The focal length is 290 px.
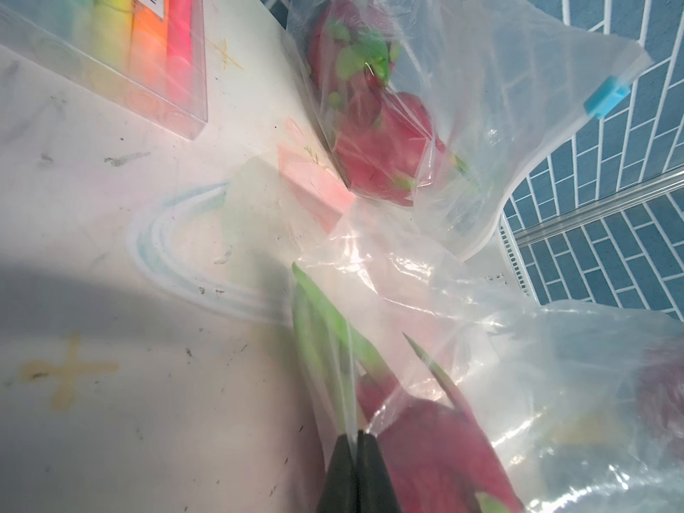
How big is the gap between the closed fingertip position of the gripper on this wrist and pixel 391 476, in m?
0.050

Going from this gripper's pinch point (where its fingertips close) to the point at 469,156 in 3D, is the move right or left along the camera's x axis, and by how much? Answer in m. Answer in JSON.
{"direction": "right", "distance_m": 0.088}

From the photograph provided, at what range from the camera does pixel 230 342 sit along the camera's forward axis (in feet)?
0.483

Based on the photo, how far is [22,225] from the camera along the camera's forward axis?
4.14 inches

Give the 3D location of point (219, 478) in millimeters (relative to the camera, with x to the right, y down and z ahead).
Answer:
(-52, 90, 121)

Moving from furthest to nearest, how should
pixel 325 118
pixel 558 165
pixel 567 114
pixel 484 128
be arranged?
pixel 558 165, pixel 325 118, pixel 484 128, pixel 567 114

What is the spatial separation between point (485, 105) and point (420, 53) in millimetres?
64

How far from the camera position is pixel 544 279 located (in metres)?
0.728

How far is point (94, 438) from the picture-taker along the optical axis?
0.321 feet

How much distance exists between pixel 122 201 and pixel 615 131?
72.7 cm

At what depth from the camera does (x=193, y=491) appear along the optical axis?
112 mm

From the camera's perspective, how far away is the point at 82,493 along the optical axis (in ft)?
0.298

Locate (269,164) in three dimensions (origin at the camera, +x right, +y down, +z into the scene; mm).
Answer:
(-53, -63, 221)

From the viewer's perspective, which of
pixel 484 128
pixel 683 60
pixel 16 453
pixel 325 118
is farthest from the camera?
pixel 683 60

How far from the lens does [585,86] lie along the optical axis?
0.142 m

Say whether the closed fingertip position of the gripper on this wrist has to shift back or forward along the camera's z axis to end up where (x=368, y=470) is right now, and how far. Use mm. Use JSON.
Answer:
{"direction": "back", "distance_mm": 21}

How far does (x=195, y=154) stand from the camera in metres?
0.173

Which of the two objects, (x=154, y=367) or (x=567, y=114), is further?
(x=567, y=114)

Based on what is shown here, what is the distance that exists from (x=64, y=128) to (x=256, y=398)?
13.8 centimetres

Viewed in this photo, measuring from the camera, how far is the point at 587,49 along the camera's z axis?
14.0 centimetres

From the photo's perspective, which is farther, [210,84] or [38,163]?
[210,84]

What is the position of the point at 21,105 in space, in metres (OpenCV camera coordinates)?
(-0.121, -0.053, 0.119)

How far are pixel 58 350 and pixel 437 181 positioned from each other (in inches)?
9.23

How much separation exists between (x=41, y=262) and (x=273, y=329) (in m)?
0.099

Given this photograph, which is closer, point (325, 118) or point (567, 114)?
point (567, 114)

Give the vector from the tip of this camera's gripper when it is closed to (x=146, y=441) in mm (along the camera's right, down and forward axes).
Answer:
(-78, 9, 16)

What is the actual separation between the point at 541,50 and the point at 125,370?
24.6 centimetres
